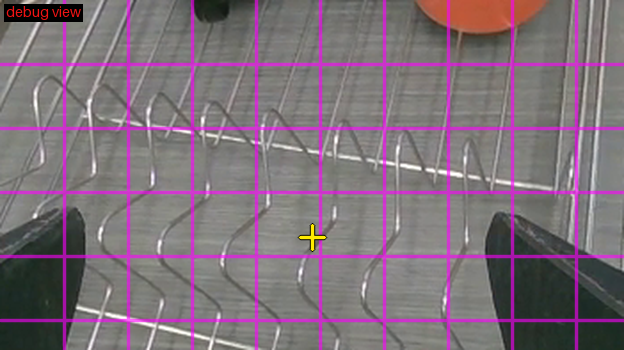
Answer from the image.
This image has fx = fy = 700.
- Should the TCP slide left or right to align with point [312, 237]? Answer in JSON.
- {"result": "right"}
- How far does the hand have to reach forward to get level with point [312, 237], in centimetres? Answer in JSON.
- {"result_cm": 12.7}
